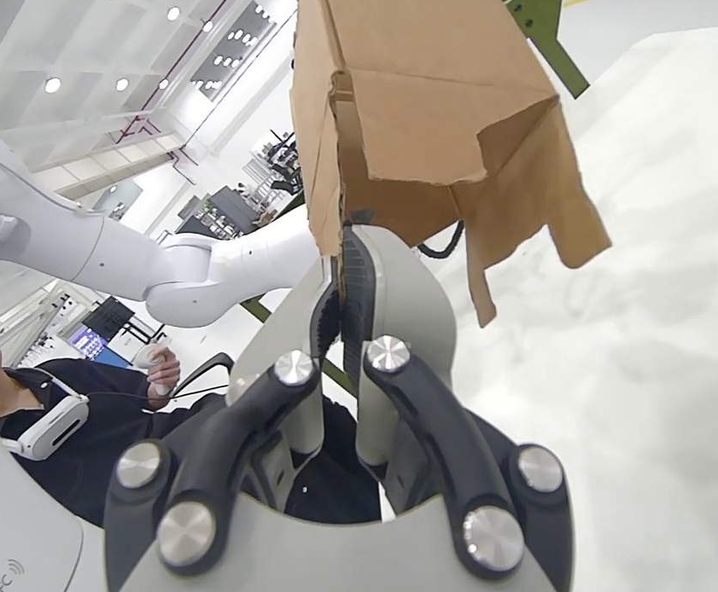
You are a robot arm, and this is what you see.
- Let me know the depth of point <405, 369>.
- 8.4 cm from the camera.
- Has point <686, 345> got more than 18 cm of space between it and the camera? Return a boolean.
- True
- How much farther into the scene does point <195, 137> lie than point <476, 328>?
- Roughly 533.6 cm.
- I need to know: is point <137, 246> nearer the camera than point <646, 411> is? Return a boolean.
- False
